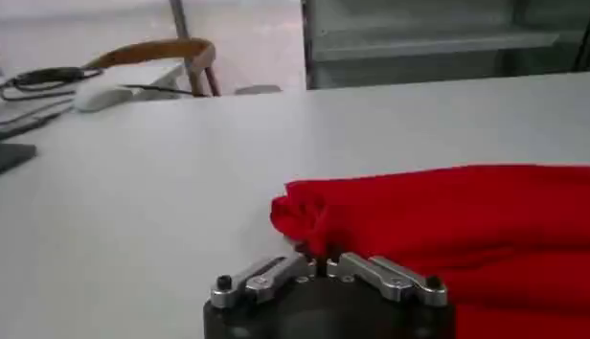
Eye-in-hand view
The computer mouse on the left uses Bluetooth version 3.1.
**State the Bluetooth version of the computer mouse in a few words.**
Version 3.1

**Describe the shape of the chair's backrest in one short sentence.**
The chair's backrest has a curved, rounded top.

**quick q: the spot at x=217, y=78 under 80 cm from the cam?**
No.

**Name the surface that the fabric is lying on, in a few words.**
A white tabletop.

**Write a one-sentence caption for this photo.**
A robotic gripper reaches toward a folded red cloth.

